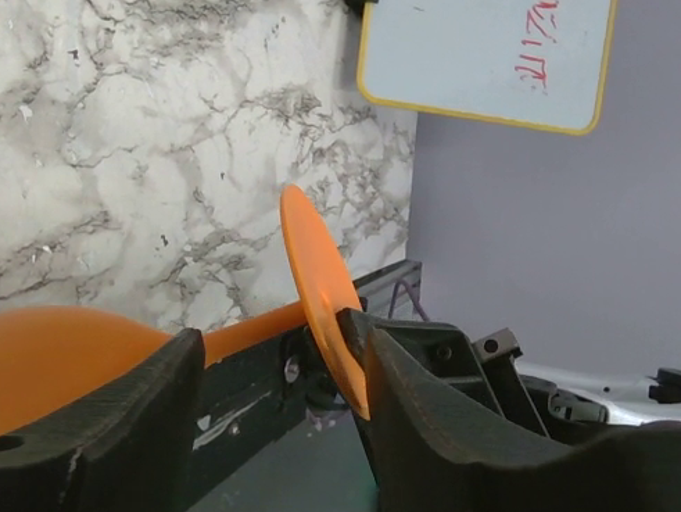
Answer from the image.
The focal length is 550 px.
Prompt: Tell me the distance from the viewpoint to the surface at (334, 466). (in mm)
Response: 728

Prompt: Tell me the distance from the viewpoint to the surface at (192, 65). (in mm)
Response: 390

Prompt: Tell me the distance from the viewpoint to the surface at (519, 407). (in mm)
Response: 231

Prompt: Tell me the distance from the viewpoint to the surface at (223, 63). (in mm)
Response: 420

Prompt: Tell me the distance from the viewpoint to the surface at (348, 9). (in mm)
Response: 585

